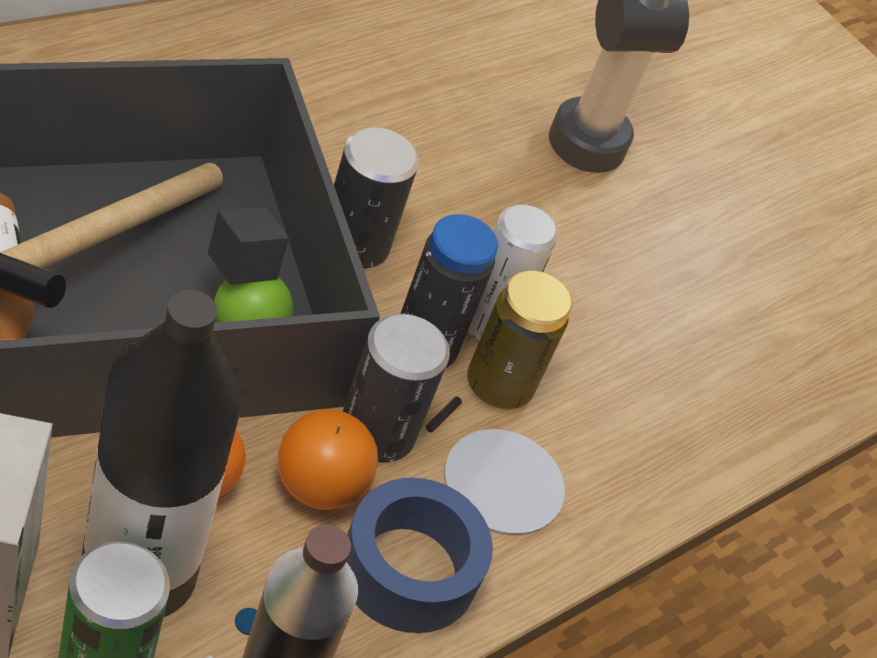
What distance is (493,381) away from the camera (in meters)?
1.379

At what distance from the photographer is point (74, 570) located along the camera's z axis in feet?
3.523

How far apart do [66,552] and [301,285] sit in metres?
0.341

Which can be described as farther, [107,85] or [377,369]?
[107,85]

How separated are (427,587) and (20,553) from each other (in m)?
0.312

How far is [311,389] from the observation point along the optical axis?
1333mm

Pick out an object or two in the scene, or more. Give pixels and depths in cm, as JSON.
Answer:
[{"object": "bottle", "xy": [306, 599], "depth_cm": 107.7}]

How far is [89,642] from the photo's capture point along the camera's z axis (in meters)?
1.077

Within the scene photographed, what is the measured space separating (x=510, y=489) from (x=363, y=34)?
56.8 centimetres

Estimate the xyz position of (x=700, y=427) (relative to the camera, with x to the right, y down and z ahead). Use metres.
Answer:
(0.235, 0.088, 1.452)

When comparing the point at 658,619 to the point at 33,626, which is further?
the point at 658,619

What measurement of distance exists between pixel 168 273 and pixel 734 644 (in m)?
1.223

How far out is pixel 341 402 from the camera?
1361 millimetres

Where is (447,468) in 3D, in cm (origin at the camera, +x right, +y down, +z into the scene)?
(0.7, 11.6, 134.8)

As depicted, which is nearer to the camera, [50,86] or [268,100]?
[50,86]

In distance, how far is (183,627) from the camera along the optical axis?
1201 mm

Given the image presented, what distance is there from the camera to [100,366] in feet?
4.013

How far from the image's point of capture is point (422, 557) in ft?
4.236
